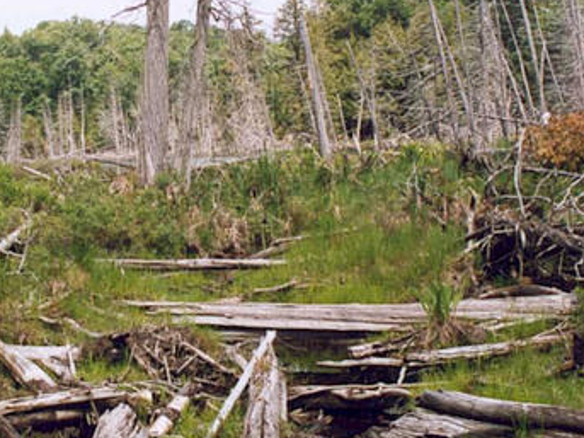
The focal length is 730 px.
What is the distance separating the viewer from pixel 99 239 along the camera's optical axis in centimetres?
845

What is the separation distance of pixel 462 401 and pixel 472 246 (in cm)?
277

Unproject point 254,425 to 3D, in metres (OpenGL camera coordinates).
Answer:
(-0.24, -1.28, -4.55)

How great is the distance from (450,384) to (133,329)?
8.09ft

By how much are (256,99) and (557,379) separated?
22.7 m

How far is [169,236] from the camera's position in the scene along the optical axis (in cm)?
854

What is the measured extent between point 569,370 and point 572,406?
56cm

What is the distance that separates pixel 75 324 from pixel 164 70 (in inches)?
246

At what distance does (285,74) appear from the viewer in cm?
4381

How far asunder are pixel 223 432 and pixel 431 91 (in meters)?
31.3

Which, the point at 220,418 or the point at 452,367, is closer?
the point at 220,418

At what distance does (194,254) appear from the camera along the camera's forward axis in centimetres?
863

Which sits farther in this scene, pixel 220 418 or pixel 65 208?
pixel 65 208

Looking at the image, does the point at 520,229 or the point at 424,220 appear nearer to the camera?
the point at 520,229

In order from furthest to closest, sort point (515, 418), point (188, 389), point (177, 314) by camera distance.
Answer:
point (177, 314), point (188, 389), point (515, 418)

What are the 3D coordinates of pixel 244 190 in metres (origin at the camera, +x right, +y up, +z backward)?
(-0.65, 0.39, -9.67)

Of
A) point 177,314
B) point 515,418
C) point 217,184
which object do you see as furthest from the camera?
point 217,184

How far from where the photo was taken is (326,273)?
308 inches

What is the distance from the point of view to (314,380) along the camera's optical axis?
19.7ft

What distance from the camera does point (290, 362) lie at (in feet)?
21.1

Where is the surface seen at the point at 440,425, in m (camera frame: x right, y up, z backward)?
(0.87, -1.22, -4.50)

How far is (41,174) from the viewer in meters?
11.1

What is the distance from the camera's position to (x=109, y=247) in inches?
337
